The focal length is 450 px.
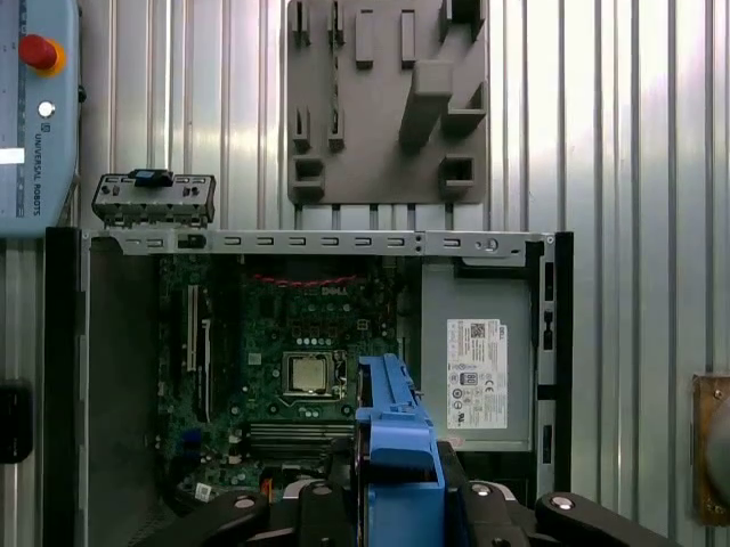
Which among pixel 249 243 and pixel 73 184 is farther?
pixel 73 184

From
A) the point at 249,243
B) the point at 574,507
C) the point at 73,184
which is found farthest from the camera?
the point at 73,184

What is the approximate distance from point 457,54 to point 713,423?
18.25 inches

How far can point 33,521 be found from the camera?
0.478 meters

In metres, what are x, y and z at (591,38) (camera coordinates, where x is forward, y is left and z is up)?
(0.478, -0.242, 0.258)

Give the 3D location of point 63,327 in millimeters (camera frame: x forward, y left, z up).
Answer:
(304, 206, -33)

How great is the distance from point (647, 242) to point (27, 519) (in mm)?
724

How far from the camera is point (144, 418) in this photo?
0.436m

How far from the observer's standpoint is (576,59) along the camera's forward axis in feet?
1.567

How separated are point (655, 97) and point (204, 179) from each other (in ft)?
1.537

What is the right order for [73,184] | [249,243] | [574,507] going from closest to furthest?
[574,507], [249,243], [73,184]

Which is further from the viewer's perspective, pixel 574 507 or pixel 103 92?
pixel 103 92

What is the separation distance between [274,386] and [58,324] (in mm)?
208

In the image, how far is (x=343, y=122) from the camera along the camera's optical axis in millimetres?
459

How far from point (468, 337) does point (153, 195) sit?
258mm

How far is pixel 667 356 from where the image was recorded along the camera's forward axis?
1.563 feet

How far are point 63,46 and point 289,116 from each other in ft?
0.735

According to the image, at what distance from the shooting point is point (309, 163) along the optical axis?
0.439m

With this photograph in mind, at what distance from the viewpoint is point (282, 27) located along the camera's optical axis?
47.6cm

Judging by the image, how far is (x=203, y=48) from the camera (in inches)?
18.73

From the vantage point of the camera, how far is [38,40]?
0.415m

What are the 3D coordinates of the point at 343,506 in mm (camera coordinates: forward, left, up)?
(104, 5, -53)

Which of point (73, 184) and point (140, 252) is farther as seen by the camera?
point (73, 184)
